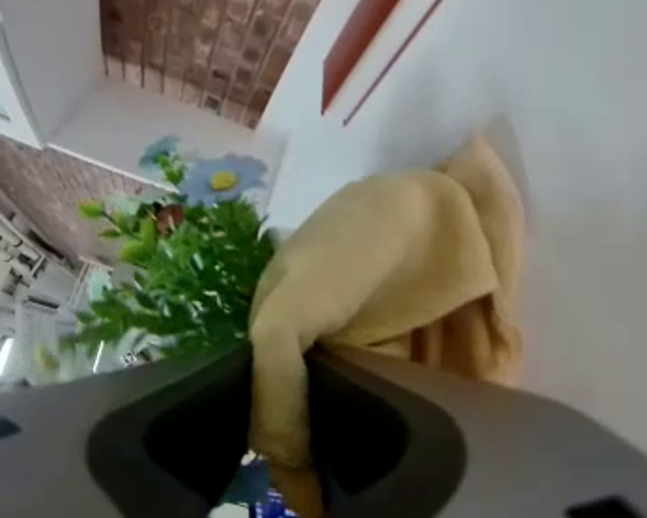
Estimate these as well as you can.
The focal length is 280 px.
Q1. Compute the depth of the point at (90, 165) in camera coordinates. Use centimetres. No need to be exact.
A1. Depth: 93 cm.

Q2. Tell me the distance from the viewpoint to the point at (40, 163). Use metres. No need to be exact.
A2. The camera is 0.95 m from the point at (40, 163).

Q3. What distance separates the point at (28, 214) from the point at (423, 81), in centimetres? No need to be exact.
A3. 303 cm

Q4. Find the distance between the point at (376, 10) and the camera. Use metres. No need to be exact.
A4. It's about 0.24 m away.

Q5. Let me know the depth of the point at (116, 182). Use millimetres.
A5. Roughly 1043 mm.

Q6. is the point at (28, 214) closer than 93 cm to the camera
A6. No.

